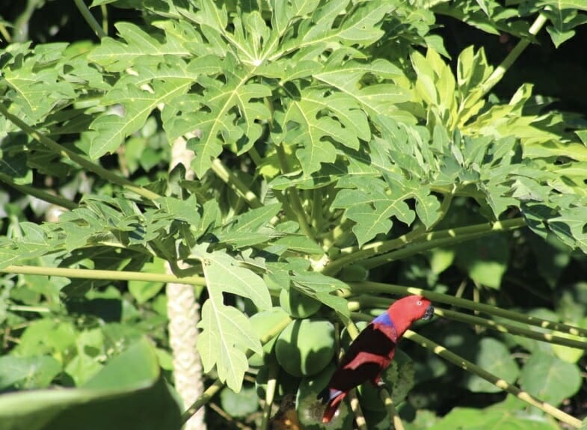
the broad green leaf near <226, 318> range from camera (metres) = 2.45
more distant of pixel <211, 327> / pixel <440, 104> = pixel <440, 104>
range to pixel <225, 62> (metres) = 2.58
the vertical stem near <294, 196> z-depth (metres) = 2.84
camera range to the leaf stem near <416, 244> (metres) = 2.86
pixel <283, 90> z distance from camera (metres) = 2.63
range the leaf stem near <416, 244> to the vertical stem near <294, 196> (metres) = 0.29
